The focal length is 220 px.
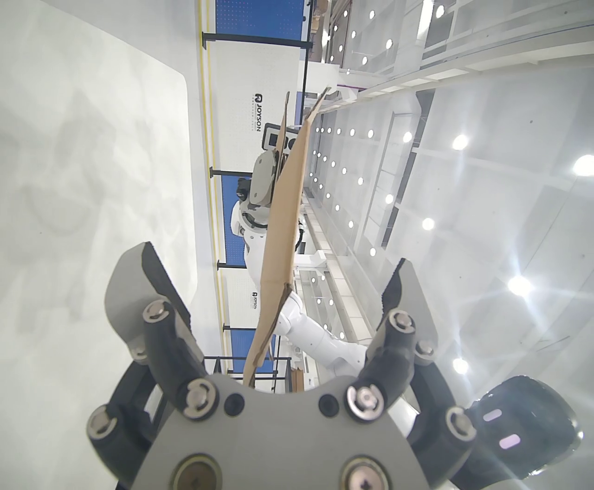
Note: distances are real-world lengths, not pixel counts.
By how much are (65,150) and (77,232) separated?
85 millimetres

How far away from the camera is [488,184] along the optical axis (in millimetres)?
3190

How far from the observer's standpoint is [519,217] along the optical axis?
9.188 feet

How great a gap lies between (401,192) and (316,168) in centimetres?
337.9

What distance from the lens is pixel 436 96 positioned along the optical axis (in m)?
4.00

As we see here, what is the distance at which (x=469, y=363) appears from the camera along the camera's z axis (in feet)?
11.28

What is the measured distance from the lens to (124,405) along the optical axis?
66mm

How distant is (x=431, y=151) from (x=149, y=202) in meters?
5.16

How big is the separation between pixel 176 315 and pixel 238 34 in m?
3.29

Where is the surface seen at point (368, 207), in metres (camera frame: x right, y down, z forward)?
(2.256, -1.107, 5.924)

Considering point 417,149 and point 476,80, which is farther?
point 417,149

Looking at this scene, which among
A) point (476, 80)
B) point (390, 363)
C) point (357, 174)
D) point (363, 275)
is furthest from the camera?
point (357, 174)

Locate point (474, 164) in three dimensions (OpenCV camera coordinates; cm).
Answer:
(301.5, -134.5, 334.7)

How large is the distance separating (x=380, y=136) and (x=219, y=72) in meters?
4.49

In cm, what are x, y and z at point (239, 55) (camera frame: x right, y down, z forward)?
(-49.9, -217.1, 239.4)

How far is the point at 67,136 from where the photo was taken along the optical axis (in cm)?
20.5

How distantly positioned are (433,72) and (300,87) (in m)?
2.59

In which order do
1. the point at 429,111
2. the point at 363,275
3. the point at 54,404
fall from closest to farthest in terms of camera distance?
1. the point at 54,404
2. the point at 429,111
3. the point at 363,275

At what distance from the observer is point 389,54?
15.219 feet

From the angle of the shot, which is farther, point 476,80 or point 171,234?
point 476,80

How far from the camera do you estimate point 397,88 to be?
15.167ft

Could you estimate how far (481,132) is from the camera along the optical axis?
321.6cm
